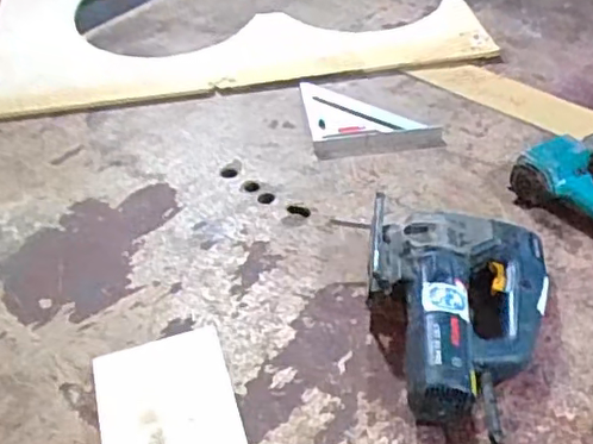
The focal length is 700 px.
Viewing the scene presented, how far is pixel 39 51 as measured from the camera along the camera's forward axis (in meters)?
1.21

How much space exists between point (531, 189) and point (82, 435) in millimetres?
561

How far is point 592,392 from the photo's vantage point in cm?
67.2

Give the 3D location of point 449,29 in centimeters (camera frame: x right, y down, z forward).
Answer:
(25.0, -31.4, 114.1)

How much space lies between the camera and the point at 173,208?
2.973 ft

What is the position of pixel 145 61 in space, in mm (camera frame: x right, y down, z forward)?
(-245, -262, 1172)

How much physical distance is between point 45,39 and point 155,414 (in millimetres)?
799

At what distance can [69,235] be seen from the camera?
2.877ft

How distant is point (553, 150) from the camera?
0.85 metres

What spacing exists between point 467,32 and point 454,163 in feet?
1.02

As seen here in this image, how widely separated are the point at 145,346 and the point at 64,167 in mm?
355

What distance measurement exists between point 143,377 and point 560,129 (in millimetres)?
648

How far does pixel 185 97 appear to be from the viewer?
3.525ft

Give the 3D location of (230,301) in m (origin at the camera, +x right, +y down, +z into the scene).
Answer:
(-0.073, 0.089, 0.787)

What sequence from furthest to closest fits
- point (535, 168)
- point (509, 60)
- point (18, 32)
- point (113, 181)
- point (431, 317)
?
point (18, 32), point (509, 60), point (113, 181), point (535, 168), point (431, 317)

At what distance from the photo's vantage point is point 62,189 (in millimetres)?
940

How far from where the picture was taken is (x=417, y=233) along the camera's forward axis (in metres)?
0.74

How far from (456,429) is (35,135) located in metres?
0.71

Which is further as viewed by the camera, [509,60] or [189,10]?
[189,10]

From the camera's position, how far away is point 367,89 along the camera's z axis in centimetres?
106.3

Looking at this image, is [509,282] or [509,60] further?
[509,60]

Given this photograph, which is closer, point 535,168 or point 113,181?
point 535,168

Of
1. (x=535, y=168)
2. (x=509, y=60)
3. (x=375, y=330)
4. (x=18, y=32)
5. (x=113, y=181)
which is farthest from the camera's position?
(x=18, y=32)
